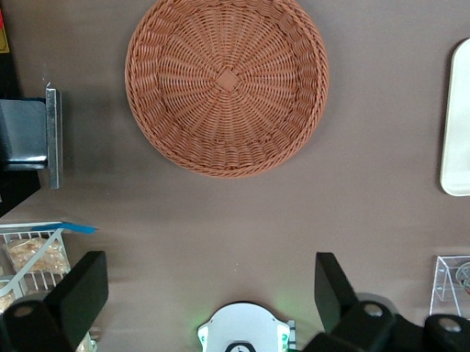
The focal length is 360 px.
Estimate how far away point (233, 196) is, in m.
0.638
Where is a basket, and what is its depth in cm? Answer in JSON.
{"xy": [226, 61], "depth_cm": 54.0}
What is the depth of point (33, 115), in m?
0.526
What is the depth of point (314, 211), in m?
0.641
